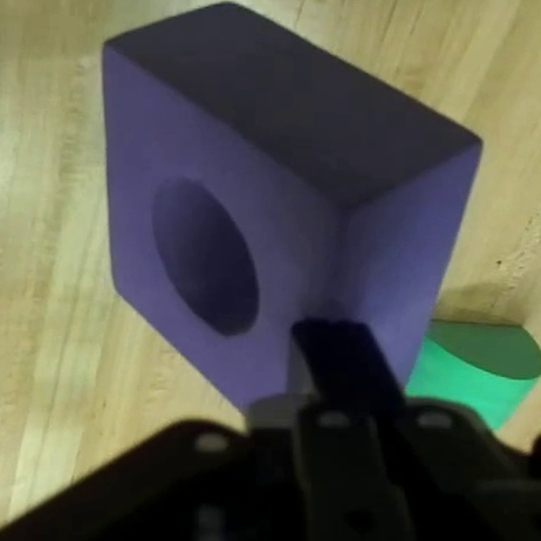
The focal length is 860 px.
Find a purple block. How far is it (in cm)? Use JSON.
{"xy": [292, 175], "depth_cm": 15.4}
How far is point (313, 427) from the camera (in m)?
0.124
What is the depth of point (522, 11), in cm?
31.5
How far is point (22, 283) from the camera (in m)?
0.307
